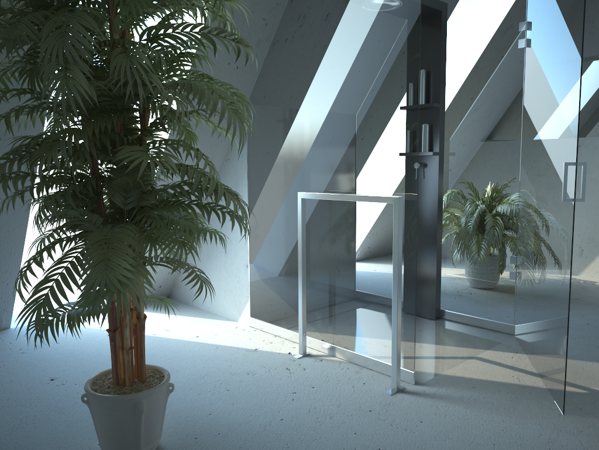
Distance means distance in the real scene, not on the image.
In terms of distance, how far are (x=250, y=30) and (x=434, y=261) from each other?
1786mm

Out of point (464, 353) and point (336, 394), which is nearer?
point (336, 394)

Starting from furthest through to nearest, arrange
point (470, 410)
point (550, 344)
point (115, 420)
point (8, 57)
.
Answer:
point (550, 344) → point (470, 410) → point (115, 420) → point (8, 57)

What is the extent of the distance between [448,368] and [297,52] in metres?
1.79

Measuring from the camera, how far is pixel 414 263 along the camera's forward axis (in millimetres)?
2311

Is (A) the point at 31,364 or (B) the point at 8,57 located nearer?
(B) the point at 8,57

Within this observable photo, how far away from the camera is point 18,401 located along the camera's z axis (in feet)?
7.31

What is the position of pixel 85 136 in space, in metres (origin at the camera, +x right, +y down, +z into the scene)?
(-0.62, -0.25, 1.49)

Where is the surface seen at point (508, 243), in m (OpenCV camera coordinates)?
(1.22, 0.11, 3.02)

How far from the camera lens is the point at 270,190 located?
3.00 metres

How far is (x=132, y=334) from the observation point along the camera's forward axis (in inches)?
70.4

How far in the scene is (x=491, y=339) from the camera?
9.76 feet

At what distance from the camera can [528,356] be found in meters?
2.67

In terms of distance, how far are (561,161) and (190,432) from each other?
1834 mm

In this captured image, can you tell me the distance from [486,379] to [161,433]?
1476mm

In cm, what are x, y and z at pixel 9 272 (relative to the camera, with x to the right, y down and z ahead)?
(-165, 27, 295)

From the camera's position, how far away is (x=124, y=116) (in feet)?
5.51

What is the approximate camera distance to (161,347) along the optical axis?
2.89 metres

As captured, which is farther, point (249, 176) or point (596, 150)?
point (596, 150)

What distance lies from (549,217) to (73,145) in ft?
6.42

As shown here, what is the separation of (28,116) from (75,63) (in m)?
0.61

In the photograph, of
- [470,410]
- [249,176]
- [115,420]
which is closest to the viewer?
[115,420]

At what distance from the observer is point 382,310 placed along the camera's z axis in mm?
2464
